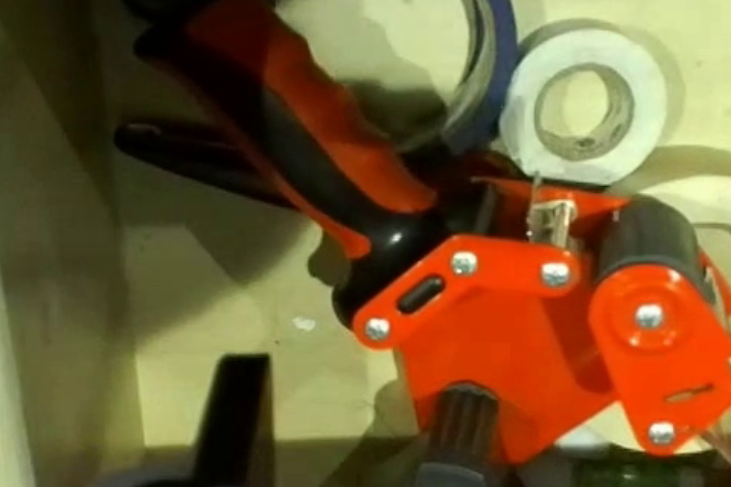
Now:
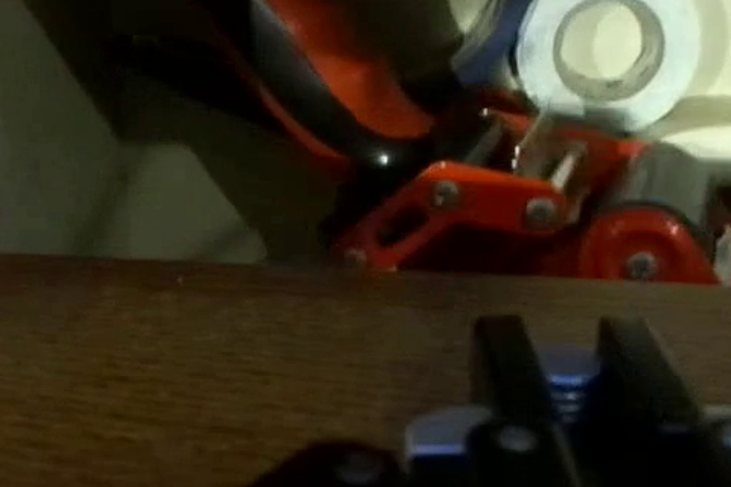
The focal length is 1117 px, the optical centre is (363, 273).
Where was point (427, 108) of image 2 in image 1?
[428, 182]
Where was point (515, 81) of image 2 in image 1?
[498, 145]
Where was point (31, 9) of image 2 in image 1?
[59, 120]
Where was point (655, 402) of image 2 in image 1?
on the gripper
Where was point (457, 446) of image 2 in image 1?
on the gripper
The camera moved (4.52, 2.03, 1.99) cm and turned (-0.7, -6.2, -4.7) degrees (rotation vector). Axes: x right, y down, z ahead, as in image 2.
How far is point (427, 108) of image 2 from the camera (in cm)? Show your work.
Match in image 1: (428, 182)
Lens distortion: small
With the camera's turn undone = (428, 182) rotated by (0.7, 6.2, 4.7) degrees = (558, 178)
Shift in x = 558 - 427 = 131 px
Pixels from centre = 558 - 363 = 195 px
Depth = (focal length × move right - pixels from centre × move ahead) / shift = (1117 × 4.52 - 195 × 1.99) / 131 = (5048.84 - 388.05) / 131 = 4660.79 / 131 = 35.6 cm
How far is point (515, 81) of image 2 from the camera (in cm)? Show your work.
Match in image 1: (498, 145)
Lens distortion: small
With the camera's turn undone = (498, 145) rotated by (0.7, 6.2, 4.7) degrees = (634, 145)
Shift in x = 634 - 515 = 119 px
Pixels from centre = 634 - 363 = 271 px
Depth = (focal length × move right - pixels from centre × move ahead) / shift = (1117 × 4.52 - 271 × 1.99) / 119 = (5048.84 - 539.29) / 119 = 4509.55 / 119 = 37.9 cm
